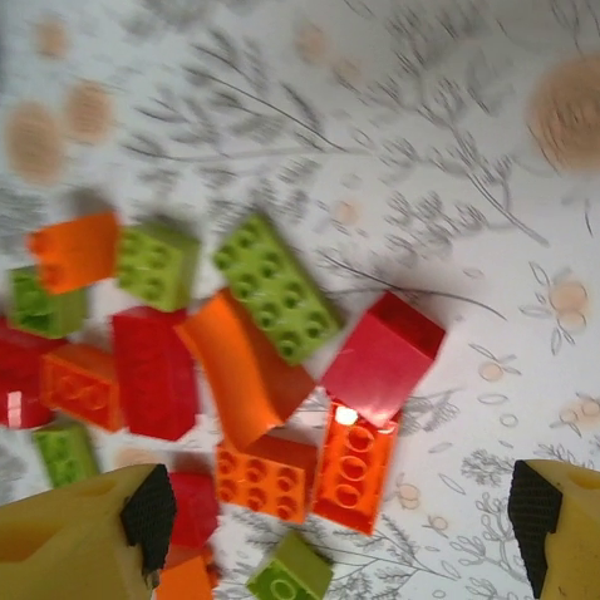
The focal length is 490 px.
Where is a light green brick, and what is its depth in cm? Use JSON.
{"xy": [286, 304], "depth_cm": 21.1}
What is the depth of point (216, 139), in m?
0.216
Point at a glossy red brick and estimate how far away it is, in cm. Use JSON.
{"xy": [158, 387], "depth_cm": 23.5}
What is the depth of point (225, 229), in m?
0.226
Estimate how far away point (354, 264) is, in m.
0.209
